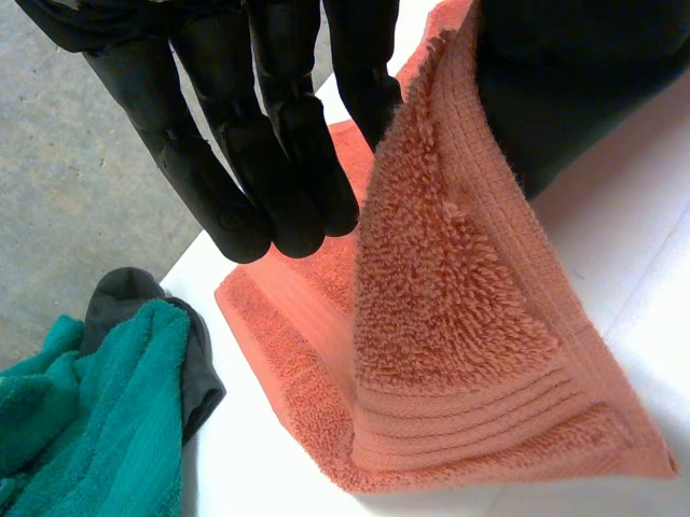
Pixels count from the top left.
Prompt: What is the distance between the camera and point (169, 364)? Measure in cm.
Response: about 31.2 centimeters

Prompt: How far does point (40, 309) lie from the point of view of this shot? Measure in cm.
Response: about 54.7 centimeters

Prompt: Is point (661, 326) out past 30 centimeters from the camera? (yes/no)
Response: no

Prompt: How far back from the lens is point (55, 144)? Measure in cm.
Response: about 50.7 centimeters

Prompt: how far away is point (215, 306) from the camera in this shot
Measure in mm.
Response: about 407 millimeters

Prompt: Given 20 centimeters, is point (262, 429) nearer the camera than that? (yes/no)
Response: no

